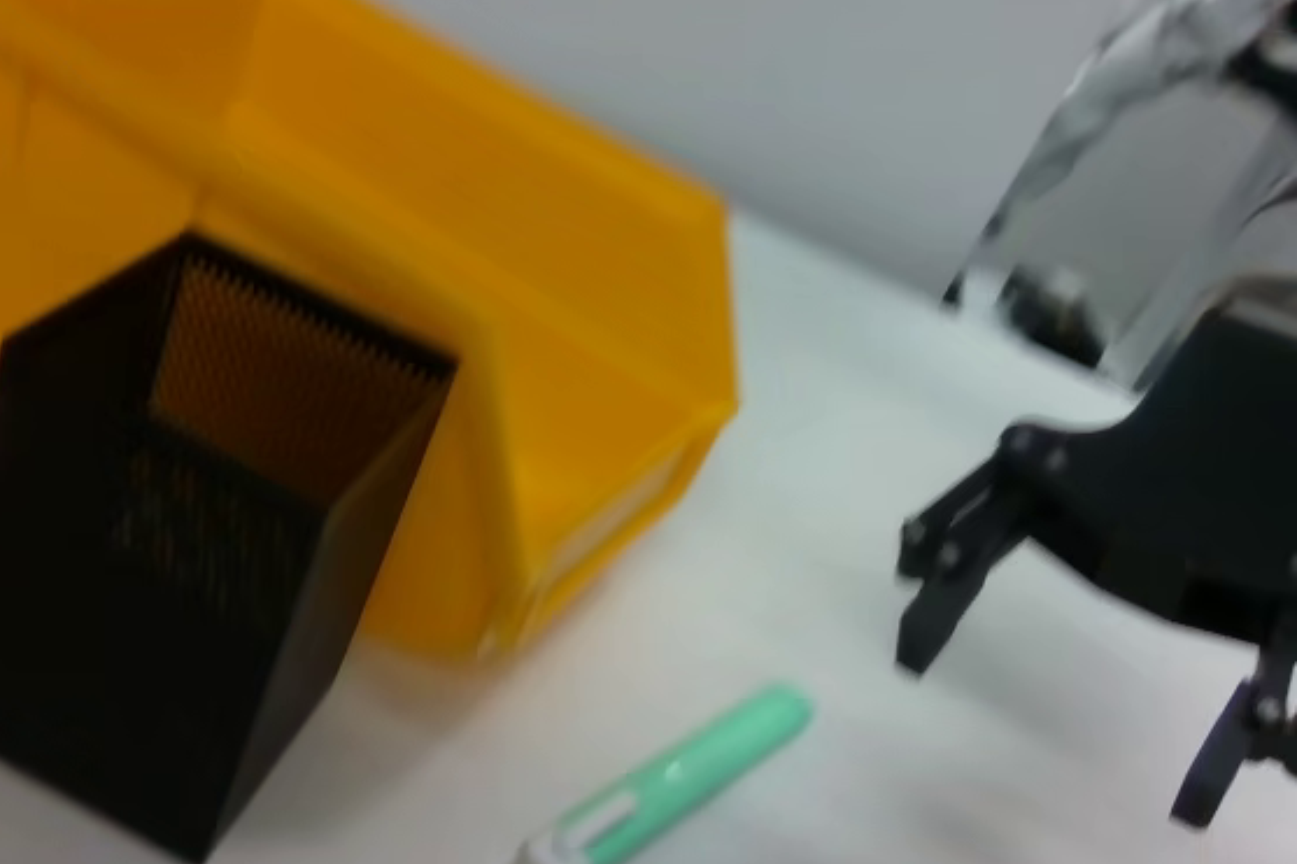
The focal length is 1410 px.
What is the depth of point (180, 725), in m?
0.296
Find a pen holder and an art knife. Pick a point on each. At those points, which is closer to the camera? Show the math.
Pen holder: at (180, 539), depth ≈ 27.5 cm
Art knife: at (664, 790), depth ≈ 37.0 cm
Compare the depths: 27.5 < 37.0
Closer: pen holder
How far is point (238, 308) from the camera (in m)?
0.332
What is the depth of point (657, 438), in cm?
44.8
